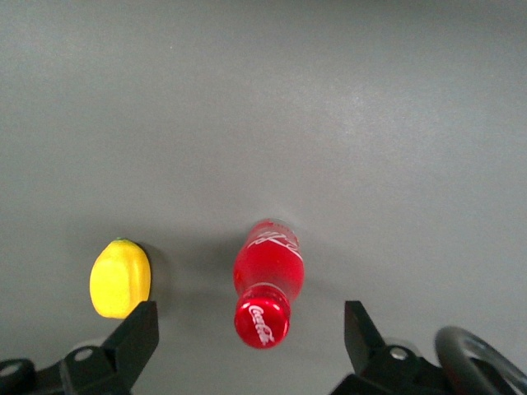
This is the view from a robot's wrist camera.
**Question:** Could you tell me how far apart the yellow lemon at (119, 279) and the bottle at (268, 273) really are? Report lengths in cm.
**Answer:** ~18.6 centimetres

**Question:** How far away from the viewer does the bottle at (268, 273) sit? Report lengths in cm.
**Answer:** It's 17.4 centimetres away.

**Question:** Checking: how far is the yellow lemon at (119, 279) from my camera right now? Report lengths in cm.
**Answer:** The depth is 29.4 centimetres.

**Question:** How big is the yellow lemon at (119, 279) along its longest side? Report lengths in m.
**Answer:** I'd say 0.075 metres.

